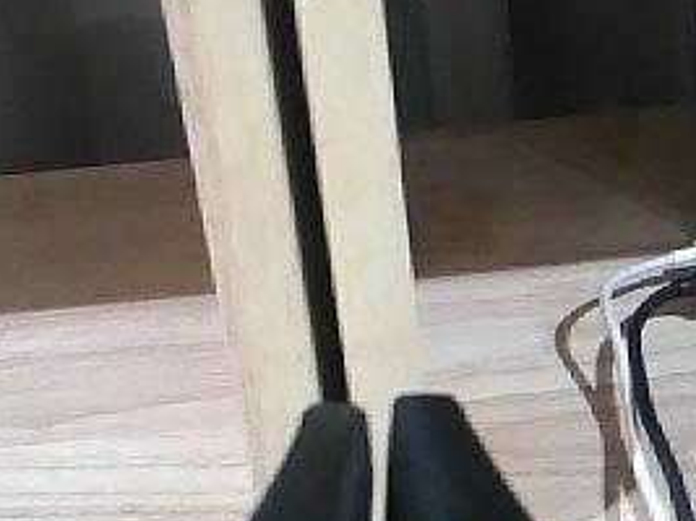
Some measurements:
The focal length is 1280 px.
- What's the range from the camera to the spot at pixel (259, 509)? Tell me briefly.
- Estimated at 9.7cm.
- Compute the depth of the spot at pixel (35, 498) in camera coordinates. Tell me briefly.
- Close to 39.9cm.
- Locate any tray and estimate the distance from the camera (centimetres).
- This photo doesn't show any tray.
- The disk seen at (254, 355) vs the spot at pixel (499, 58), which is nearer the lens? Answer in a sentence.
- I can't spot any disk.
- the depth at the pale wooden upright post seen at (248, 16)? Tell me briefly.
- About 23.0cm from the camera.
